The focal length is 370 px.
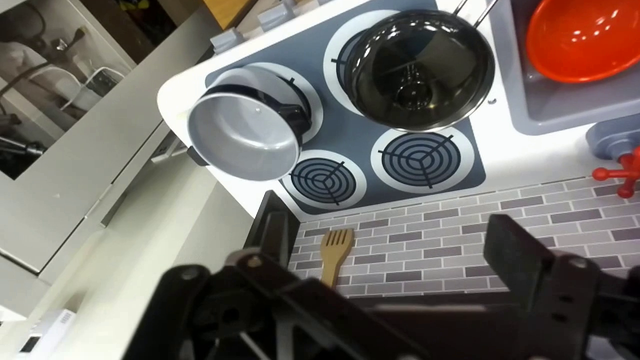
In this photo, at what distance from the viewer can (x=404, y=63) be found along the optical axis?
31.9 centimetres

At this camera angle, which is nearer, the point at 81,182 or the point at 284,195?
the point at 284,195

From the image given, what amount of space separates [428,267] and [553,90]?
0.760 ft

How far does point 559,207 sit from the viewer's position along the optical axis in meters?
0.38

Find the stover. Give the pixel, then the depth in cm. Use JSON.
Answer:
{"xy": [344, 132], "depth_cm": 43.7}

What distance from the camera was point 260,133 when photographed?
1.515ft

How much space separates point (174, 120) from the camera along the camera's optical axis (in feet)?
1.60

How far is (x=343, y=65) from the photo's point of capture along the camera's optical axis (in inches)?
14.61

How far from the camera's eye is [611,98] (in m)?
0.36

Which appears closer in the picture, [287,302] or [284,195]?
[287,302]

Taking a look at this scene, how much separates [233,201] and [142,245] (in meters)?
0.21

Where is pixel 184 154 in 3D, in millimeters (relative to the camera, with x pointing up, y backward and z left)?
(76, -1014, 374)

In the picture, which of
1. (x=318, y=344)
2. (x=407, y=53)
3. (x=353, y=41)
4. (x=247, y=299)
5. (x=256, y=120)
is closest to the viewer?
(x=318, y=344)

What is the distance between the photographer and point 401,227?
470 mm

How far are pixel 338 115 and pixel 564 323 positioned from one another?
13.99 inches

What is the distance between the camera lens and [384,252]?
457 millimetres

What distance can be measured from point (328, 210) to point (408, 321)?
17.96 inches

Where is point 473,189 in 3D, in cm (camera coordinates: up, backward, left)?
(-1.0, -45.2, -18.9)
